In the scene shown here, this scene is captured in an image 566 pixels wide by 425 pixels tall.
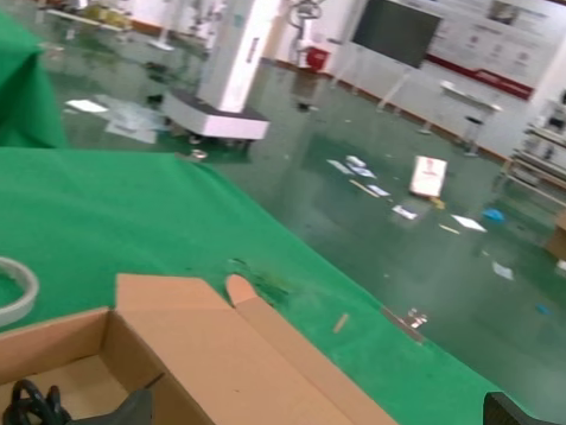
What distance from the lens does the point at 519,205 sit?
203.14 inches

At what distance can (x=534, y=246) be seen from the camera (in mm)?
4079

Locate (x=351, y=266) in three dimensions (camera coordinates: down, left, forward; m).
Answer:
(0.290, -0.370, 2.507)

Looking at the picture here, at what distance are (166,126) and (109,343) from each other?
2.970m

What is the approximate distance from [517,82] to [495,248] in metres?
3.374

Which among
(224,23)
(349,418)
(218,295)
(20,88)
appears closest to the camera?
(349,418)

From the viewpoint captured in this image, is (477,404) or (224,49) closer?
(477,404)

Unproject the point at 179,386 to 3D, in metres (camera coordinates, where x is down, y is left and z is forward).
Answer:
(0.138, 0.082, 0.372)

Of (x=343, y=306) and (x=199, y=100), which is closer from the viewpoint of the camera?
(x=343, y=306)

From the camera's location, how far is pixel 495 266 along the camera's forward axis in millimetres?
3282

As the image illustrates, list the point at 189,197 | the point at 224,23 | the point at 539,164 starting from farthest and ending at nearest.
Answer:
the point at 539,164, the point at 224,23, the point at 189,197

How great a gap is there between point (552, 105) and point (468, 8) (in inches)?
67.60

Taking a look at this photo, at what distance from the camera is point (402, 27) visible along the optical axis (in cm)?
651.9

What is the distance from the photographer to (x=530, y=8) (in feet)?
18.879

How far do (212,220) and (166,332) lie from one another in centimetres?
33.9

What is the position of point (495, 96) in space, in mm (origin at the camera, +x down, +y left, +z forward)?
(-1564, -2867, 6174)

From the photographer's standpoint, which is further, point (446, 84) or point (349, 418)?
point (446, 84)

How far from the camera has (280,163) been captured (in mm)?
3577

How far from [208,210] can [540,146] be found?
6.072 m

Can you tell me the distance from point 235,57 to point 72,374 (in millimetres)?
2828

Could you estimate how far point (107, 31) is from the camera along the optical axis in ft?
17.510

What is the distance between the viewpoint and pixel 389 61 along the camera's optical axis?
677.3 cm

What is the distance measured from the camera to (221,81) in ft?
10.180
